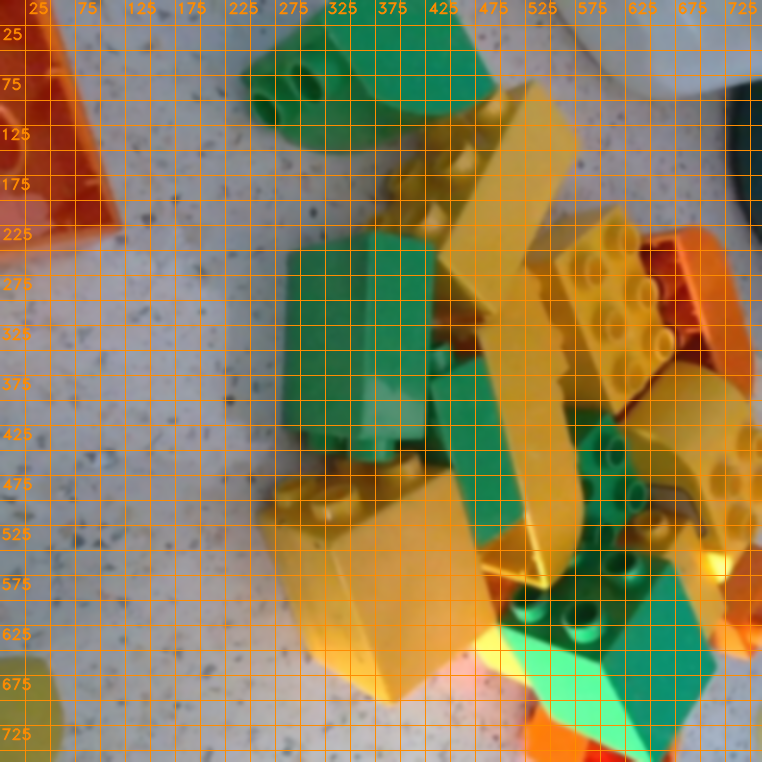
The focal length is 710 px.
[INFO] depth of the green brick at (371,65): 12.5 centimetres.
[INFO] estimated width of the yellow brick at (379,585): 4.3 centimetres.
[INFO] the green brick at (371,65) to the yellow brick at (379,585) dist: 9.5 centimetres.
